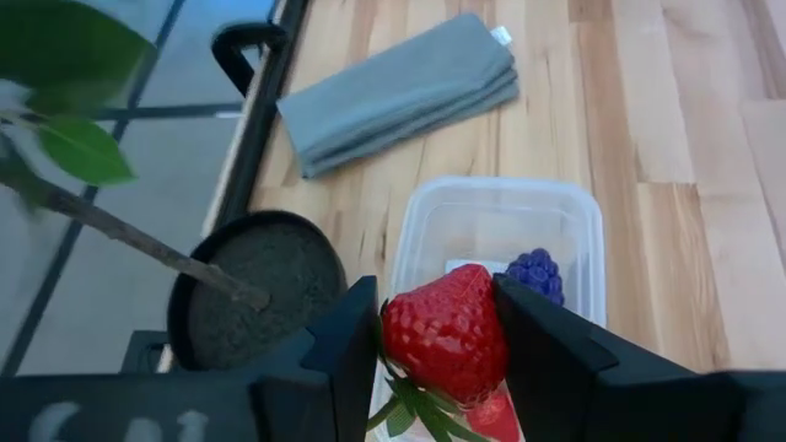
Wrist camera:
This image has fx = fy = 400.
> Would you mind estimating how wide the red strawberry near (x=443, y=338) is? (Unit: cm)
2.6cm
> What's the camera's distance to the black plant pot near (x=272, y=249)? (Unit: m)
0.283m.
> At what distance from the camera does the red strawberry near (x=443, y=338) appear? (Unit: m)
Roughly 0.085m from the viewpoint.
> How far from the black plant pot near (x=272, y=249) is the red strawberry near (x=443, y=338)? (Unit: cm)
roughly 22.2cm
